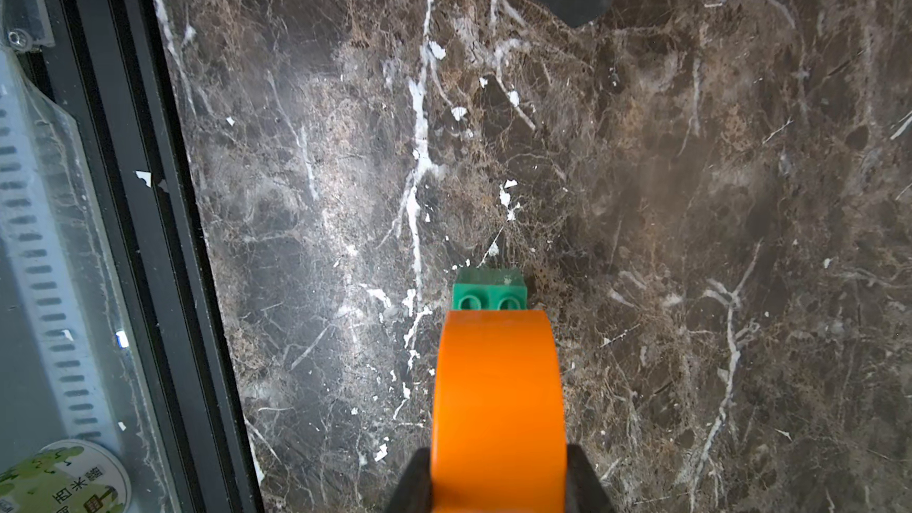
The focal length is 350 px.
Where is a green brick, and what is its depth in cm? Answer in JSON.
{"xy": [487, 290], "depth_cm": 14.9}
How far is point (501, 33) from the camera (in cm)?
23.6
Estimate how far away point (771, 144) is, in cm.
25.5
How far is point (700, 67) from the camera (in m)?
0.244
